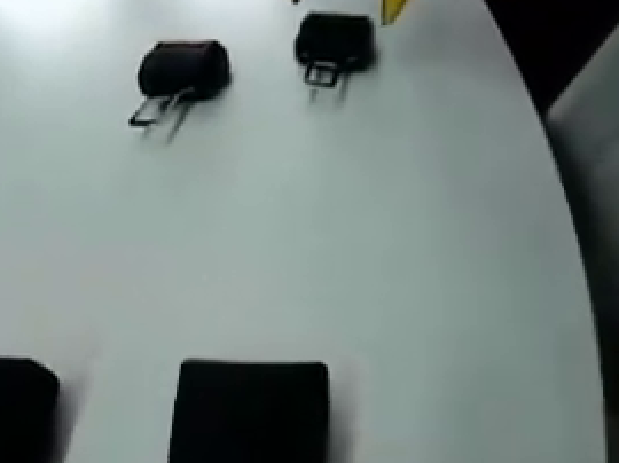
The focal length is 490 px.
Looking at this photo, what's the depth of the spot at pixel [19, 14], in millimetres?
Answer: 451 millimetres, roughly.
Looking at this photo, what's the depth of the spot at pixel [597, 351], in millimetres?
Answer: 189 millimetres, roughly.
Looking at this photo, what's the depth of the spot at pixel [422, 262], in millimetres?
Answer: 217 millimetres, roughly.
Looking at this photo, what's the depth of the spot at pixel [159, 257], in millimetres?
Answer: 219 millimetres, roughly.
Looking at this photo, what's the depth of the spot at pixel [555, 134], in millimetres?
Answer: 280 millimetres, roughly.
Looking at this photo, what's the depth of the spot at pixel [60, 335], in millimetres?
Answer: 193 millimetres, roughly.
